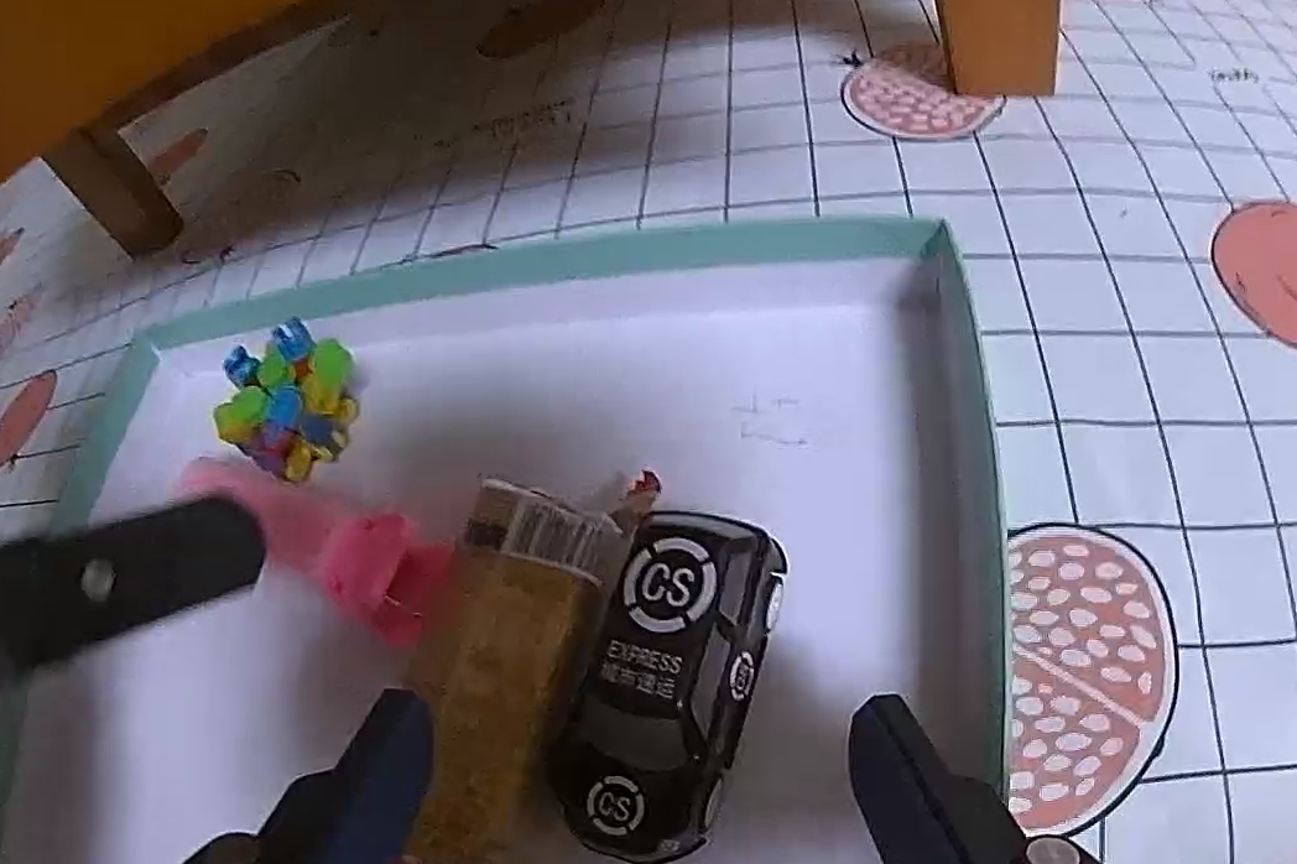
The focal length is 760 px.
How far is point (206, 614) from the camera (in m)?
0.216
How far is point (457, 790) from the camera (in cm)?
14.5
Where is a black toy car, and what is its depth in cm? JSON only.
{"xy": [682, 681], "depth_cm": 13.8}
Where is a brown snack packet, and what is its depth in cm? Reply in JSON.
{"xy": [509, 669], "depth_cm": 15.2}
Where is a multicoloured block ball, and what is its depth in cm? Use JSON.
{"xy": [286, 402], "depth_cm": 19.9}
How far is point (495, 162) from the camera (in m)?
0.289
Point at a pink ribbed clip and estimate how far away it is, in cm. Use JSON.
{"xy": [379, 570], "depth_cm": 16.8}
